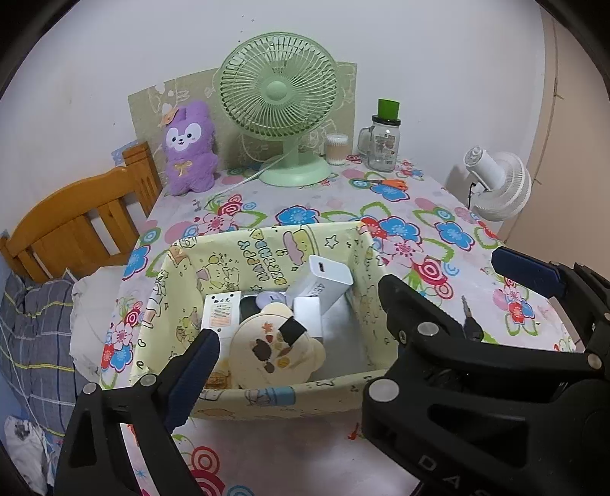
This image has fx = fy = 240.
camera-to-small white cube near x=306, y=314 distance - 20.8 cm
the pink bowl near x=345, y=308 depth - not in view
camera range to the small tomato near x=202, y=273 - can't see any small tomato
depth to pixel x=401, y=259 - 32.5 cm
pixel x=388, y=358 camera distance - 17.0 cm
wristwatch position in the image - not in frame
the white charger block near x=324, y=282 distance from lens - 21.3 cm
